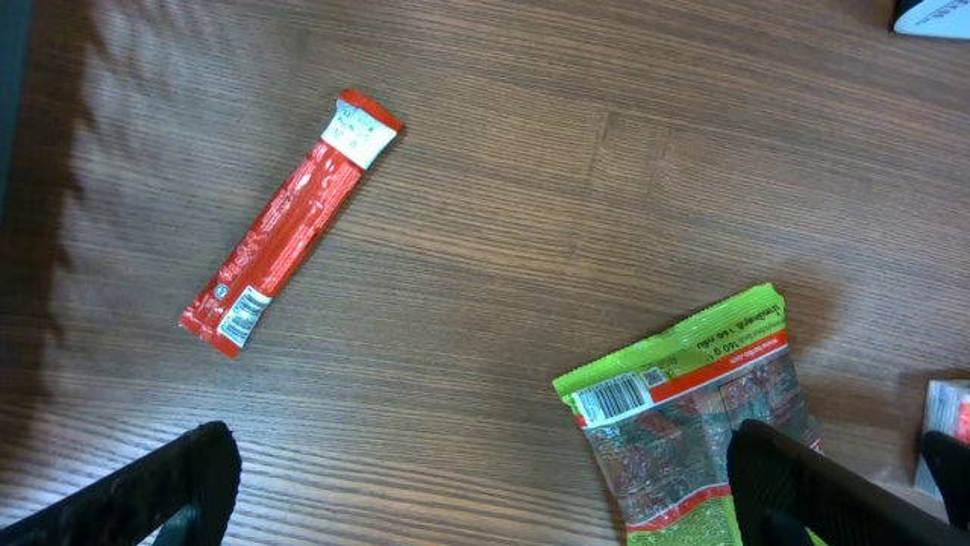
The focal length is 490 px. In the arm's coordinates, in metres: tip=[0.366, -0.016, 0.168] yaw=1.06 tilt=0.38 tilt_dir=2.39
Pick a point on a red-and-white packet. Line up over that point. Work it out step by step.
Red-and-white packet: at (220, 317)
Going straight down, the gripper lands at: (453, 307)
Error right in the image ≈ -0.122 m
Error up in the image ≈ -0.004 m
Image right, in the arm's axes = (cos(yaw), sin(yaw)) = (cos(1.06), sin(1.06)) = (0.489, 0.872)
Image up, in the arm's axes = (-sin(yaw), cos(yaw)) = (-0.872, 0.489)
Move = error right · image right + error up · image up = -0.122 · (0.489, 0.872) + (-0.004) · (-0.872, 0.489) = (-0.056, -0.108) m
Goal = tip + move = (0.366, -0.016) + (-0.056, -0.108) = (0.310, -0.124) m
Length of the move = √((-0.056)² + (-0.108)²) = 0.122 m
Lined up already (within 0.02 m)? 0.122 ≥ 0.02, so no
